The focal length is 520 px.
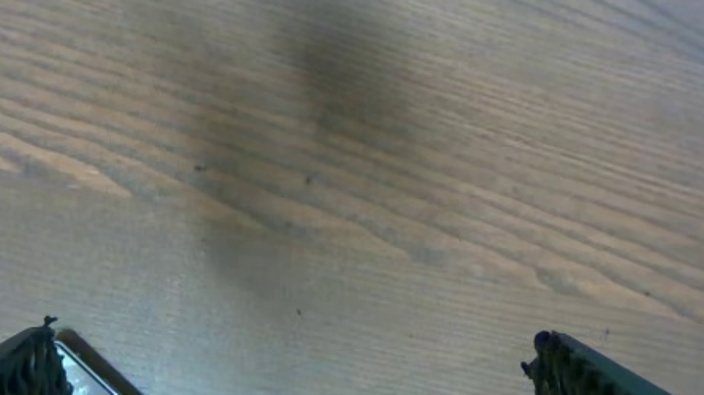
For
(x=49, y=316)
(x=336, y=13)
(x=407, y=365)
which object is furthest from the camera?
(x=336, y=13)

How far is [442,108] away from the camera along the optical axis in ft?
1.08

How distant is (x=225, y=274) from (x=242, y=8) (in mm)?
164

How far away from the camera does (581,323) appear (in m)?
0.32

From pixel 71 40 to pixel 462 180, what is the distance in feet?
0.81

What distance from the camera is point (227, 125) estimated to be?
0.29m

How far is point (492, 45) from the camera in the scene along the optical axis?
352mm

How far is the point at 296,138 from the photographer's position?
0.989 ft

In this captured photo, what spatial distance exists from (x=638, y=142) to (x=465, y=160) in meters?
0.13

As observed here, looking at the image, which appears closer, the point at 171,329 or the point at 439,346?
the point at 171,329

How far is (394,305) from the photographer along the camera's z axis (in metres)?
0.29

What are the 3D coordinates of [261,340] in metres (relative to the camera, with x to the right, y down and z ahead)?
(-0.048, 0.075, 0.271)

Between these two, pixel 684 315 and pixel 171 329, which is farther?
pixel 684 315

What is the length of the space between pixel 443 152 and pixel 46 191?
0.750ft

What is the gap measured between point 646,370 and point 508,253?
107 mm

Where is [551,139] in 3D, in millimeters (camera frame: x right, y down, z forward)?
(129, -38, 345)

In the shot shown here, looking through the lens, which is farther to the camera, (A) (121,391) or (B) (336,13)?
(B) (336,13)

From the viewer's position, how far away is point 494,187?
0.33m

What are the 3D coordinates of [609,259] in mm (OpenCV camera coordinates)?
(160, 39, 334)

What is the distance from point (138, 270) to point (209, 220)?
45 mm

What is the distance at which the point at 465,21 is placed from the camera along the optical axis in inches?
13.81

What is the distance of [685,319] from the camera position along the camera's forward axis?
33.8 centimetres

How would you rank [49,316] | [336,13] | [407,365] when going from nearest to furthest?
1. [49,316]
2. [407,365]
3. [336,13]
